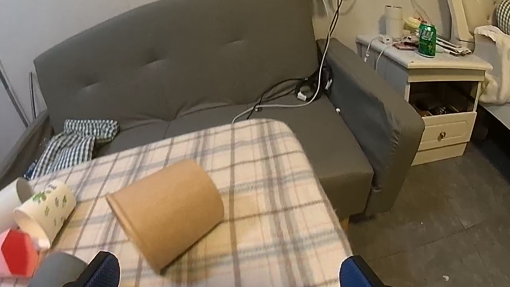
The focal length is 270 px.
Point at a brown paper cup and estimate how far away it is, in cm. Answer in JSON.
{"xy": [167, 211], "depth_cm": 21.2}
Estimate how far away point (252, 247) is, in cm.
24.6
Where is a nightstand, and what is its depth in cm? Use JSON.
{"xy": [442, 86], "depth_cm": 89.8}
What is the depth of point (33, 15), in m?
0.774
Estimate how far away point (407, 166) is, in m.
0.533
